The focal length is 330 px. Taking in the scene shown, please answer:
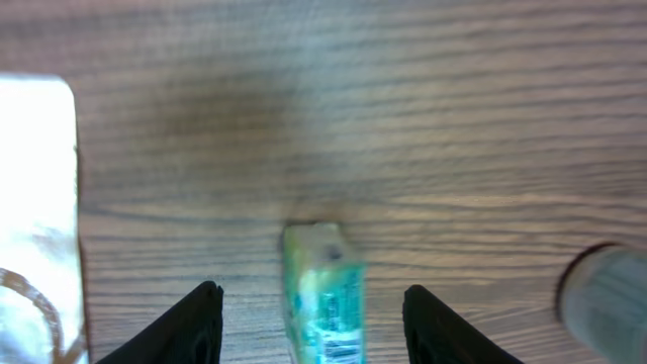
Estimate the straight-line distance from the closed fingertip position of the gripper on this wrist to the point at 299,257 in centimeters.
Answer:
3.9

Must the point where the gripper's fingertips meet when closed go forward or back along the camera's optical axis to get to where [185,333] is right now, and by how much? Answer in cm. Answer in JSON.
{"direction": "back", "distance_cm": 2.5}

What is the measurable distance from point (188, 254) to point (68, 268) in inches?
2.08

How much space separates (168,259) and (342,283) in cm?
9.4

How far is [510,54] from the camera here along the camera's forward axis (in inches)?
6.62

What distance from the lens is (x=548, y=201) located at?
0.190m

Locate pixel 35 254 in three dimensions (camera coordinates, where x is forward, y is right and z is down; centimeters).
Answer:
(14.2, -12.4, 3.2)

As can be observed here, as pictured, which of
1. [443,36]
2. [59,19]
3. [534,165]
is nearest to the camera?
[59,19]

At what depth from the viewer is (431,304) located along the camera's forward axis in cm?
7.8

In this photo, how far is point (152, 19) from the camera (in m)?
0.140

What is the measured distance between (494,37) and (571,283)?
155mm

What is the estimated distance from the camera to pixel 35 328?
0.146 m

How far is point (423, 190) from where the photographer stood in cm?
17.6

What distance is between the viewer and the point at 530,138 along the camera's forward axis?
18.0 centimetres

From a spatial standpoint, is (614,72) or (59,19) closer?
(59,19)

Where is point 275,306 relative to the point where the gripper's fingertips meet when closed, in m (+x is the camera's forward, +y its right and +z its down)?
(0.081, -0.024, 0.033)

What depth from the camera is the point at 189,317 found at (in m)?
0.072

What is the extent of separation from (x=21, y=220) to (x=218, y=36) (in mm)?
115

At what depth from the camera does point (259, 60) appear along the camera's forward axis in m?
0.150

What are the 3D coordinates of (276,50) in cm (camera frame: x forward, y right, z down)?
(15.0, -2.0, -6.0)

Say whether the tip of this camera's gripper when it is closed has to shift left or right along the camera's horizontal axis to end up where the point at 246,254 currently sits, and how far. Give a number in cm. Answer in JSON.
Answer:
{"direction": "left", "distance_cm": 3.8}

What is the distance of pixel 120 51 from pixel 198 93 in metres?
0.036

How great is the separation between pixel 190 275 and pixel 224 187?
0.161 feet

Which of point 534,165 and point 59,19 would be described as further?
point 534,165

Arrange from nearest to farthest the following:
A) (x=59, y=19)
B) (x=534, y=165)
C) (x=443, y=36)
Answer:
1. (x=59, y=19)
2. (x=443, y=36)
3. (x=534, y=165)

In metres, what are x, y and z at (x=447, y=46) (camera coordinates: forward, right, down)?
(0.162, 0.063, -0.067)

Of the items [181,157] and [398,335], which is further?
[398,335]
